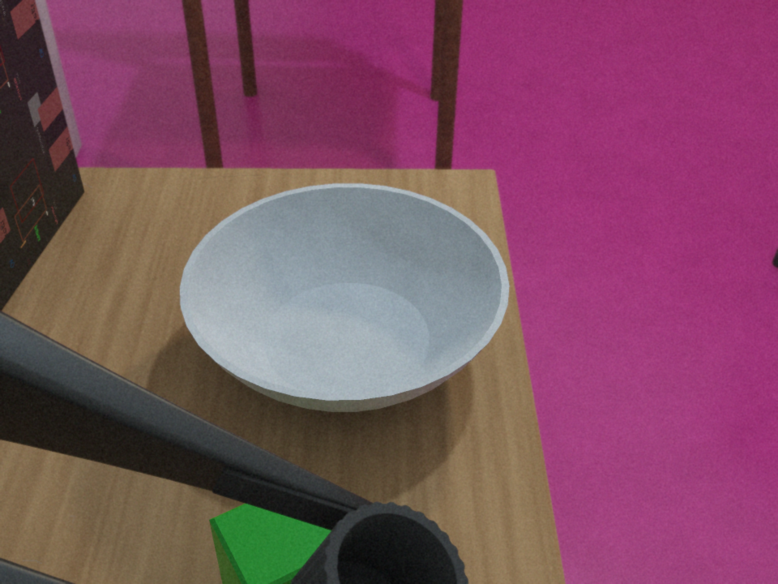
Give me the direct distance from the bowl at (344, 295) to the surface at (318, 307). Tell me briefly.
About 1.4 cm apart.

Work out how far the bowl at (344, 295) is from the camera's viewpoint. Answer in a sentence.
I'd say 40.7 cm.

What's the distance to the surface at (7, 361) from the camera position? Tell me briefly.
17.2 cm.

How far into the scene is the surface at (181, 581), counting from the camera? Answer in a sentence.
That's 30.5 cm.

